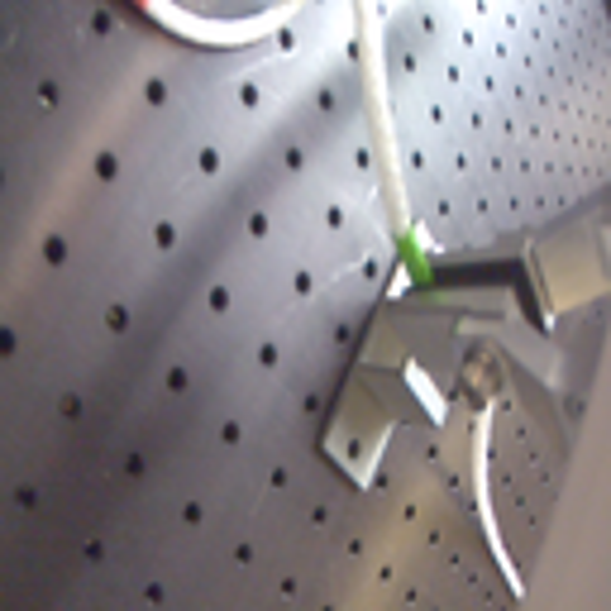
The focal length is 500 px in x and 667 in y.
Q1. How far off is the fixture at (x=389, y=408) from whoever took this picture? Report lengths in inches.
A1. approximately 8.0 inches

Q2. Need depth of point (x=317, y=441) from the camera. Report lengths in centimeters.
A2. approximately 19.0 centimeters

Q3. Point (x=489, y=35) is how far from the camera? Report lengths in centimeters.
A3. approximately 26.1 centimeters

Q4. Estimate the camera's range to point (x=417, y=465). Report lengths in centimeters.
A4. approximately 22.7 centimeters

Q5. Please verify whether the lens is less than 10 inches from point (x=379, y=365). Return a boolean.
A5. true

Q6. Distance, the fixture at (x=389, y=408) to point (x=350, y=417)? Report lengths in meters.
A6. approximately 0.019 meters

